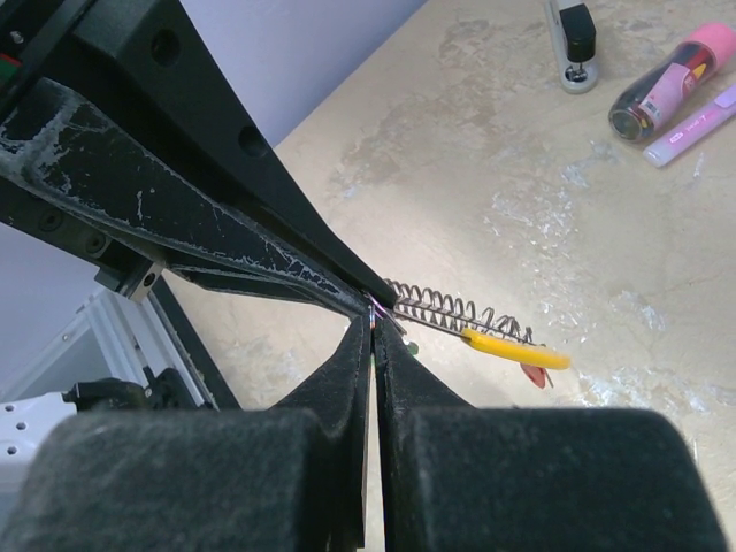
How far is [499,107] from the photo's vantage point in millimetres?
520

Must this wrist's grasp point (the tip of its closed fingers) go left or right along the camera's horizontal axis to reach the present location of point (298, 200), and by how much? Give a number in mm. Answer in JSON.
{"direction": "left", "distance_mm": 23}

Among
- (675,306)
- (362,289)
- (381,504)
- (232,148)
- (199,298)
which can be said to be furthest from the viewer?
(199,298)

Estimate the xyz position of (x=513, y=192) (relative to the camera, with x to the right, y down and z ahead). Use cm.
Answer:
(14.4, -9.3, 47.1)

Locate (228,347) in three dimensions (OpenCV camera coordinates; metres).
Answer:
(-0.173, 0.077, 0.530)

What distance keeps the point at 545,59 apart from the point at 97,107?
54.2 centimetres

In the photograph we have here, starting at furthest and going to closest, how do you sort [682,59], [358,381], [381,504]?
1. [682,59]
2. [358,381]
3. [381,504]

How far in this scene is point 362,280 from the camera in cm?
15.8

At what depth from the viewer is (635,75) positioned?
1.551ft

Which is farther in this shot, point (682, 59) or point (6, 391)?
point (6, 391)

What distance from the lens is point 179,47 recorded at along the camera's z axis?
103mm

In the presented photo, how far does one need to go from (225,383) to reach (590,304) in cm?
39.1

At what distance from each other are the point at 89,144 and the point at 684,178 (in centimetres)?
47.5

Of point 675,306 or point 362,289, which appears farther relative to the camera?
point 675,306

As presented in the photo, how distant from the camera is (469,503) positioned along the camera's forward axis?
30mm

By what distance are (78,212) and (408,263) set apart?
39.7 cm

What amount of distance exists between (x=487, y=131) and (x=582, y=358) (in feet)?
0.897

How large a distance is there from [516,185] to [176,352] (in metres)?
0.443

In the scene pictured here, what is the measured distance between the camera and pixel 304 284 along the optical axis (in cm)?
14.6

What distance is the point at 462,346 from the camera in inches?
16.85

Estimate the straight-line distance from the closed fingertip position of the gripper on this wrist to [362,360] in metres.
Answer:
0.045

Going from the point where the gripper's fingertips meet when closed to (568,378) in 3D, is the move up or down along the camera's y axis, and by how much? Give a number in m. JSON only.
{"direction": "down", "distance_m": 0.067}

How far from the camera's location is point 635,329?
0.379 meters

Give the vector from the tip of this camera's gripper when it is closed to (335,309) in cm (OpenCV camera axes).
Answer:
(-1.4, -0.6, 1.5)

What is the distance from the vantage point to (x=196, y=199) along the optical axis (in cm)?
11.9

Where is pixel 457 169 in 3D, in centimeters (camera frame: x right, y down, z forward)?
(9.2, -12.6, 50.8)

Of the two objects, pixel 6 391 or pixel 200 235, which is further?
pixel 6 391
